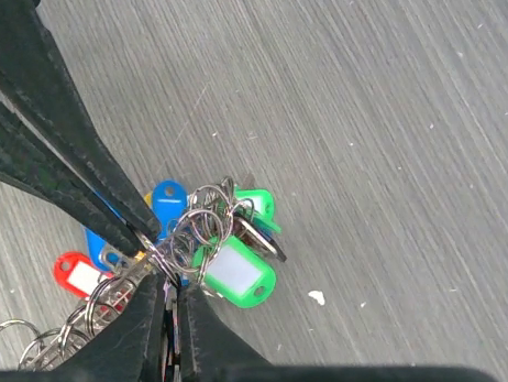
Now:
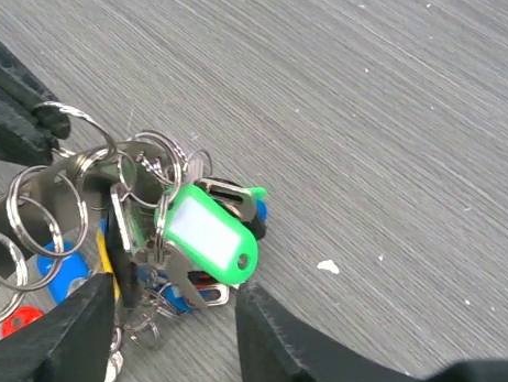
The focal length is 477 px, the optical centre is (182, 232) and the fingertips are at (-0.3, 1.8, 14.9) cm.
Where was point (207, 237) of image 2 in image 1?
[234, 273]
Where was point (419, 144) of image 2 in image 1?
[442, 217]
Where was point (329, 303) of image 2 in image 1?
[305, 327]
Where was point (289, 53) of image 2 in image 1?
[369, 81]
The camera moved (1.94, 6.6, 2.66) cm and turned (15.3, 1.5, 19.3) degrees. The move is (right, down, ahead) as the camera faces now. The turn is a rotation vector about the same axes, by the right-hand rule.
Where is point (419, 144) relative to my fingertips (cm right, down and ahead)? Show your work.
In image 1: (442, 217)
Lens distortion: small
With the camera's turn undone = (442, 217) rotated by (-15.3, -1.5, -19.3) degrees = (429, 260)
Parallax in y = 260 − 144 = 116 px
Pixels from centre = 260 − 232 = 28 px
Depth = (focal length × move down − pixels from centre × move ahead) / parallax = (477 × 6.6 − 28 × 2.66) / 116 = (3148.2 − 74.48) / 116 = 3073.72 / 116 = 26.5 cm
Right of the camera = (x − centre x) × depth / focal length = (419 − 182) × 26.5 / 477 = 13.2 cm
Down from the camera = (y − centre y) × depth / focal length = (144 − 232) × 26.5 / 477 = -4.9 cm
Offset = (right, down, depth) − fingertips = (13.2, -4.9, 26.5) − (-0.3, 1.8, 14.9) = (13.5, -6.7, 11.6) cm
Would the fingertips close on that exact spot? no
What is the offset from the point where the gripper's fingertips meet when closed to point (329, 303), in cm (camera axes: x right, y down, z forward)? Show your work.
In image 1: (305, 327)
Lens distortion: small
With the camera's turn undone = (305, 327) rotated by (-15.3, -1.5, -19.3) degrees = (350, 417)
Parallax in y = 417 − 303 = 114 px
Pixels from centre = 417 − 232 = 185 px
Depth = (focal length × move down − pixels from centre × move ahead) / parallax = (477 × 6.6 − 185 × 2.66) / 114 = (3148.2 − 492.1) / 114 = 2656.1 / 114 = 23.3 cm
Right of the camera = (x − centre x) × depth / focal length = (329 − 182) × 23.3 / 477 = 7.2 cm
Down from the camera = (y − centre y) × depth / focal length = (303 − 232) × 23.3 / 477 = 3.5 cm
Offset = (right, down, depth) − fingertips = (7.2, 3.5, 23.3) − (-0.3, 1.8, 14.9) = (7.5, 1.7, 8.4) cm
Would the fingertips close on that exact spot? no
